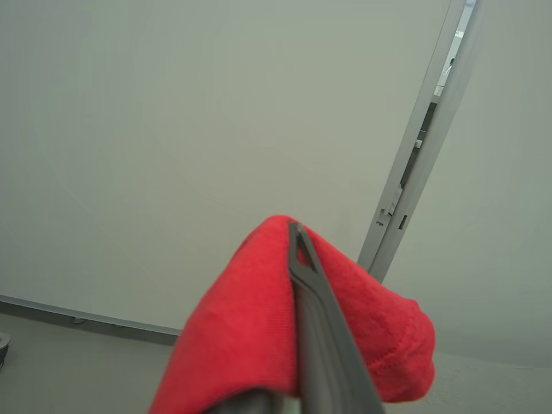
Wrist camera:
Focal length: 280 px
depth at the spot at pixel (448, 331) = 0.73 m
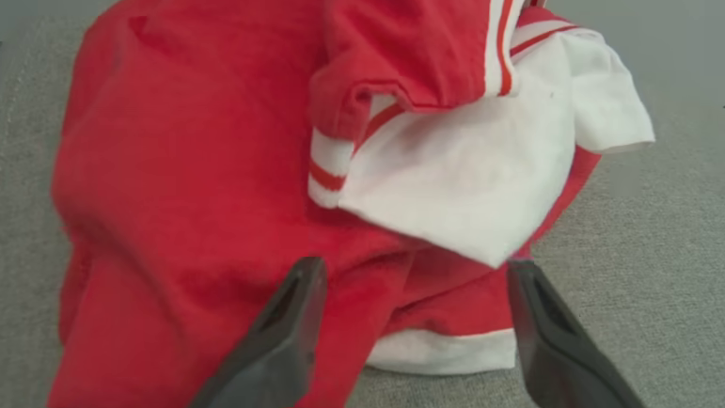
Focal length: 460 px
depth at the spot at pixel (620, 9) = 0.68 m
